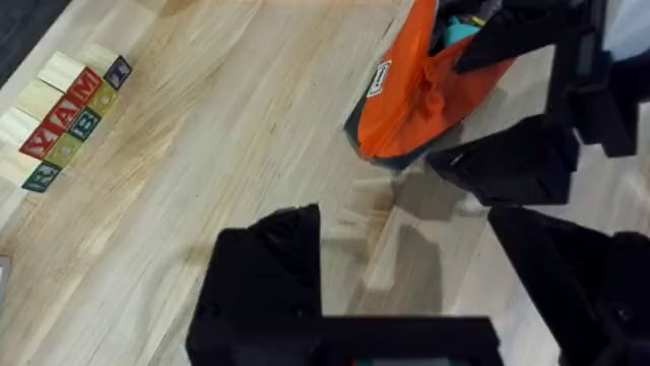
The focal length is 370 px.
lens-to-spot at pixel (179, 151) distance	370 mm.
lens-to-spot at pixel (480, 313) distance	359 mm.
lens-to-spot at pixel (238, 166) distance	371 mm.
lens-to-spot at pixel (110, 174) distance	361 mm.
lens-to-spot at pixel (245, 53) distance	399 mm.
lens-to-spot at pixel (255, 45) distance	402 mm.
